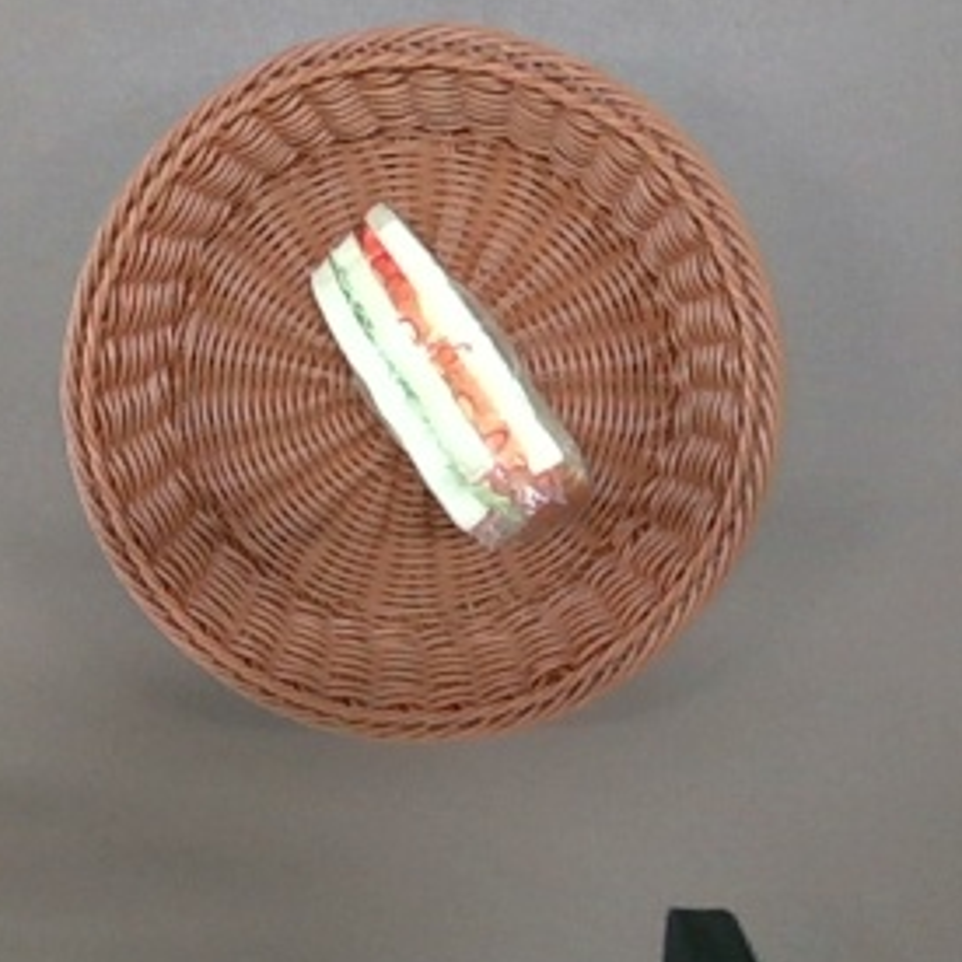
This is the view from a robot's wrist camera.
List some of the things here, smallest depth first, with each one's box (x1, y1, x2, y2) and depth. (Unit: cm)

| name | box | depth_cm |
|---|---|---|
| wrapped sandwich | [311, 206, 588, 546] | 51.7 |
| brown wicker basket | [63, 24, 780, 738] | 60.8 |

